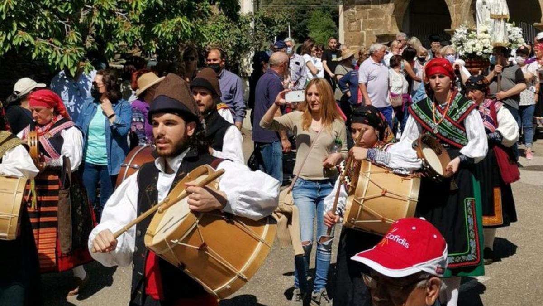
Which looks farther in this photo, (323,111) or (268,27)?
(268,27)

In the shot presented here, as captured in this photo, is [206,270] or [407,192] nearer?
[206,270]

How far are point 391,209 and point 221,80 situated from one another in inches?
170

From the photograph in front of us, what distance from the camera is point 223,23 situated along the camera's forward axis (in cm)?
1155

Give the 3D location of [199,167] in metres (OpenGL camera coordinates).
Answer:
(-0.32, -0.06, -3.60)

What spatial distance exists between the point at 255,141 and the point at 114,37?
78.4 inches

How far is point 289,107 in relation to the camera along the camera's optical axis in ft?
35.5

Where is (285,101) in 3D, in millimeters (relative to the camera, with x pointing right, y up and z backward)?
(104, 389, -6188)

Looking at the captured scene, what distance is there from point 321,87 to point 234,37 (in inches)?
442

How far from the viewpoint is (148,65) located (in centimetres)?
986

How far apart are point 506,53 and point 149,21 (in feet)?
16.1

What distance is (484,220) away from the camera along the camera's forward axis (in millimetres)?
7090

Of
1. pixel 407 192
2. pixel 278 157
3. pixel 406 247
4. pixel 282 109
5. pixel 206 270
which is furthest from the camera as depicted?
pixel 282 109

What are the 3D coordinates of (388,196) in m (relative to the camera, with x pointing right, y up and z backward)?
(0.67, -0.25, -4.69)

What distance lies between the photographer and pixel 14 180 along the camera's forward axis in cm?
494

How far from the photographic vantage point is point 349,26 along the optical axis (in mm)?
21844

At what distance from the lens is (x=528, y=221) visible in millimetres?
8656

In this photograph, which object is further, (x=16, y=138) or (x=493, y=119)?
(x=493, y=119)

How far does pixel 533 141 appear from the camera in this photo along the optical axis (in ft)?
46.7

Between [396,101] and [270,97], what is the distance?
3.28m

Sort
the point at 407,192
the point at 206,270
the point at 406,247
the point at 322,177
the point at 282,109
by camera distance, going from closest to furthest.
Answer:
1. the point at 406,247
2. the point at 206,270
3. the point at 407,192
4. the point at 322,177
5. the point at 282,109

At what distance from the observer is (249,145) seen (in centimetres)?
1375

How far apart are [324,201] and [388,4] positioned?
16.2 metres
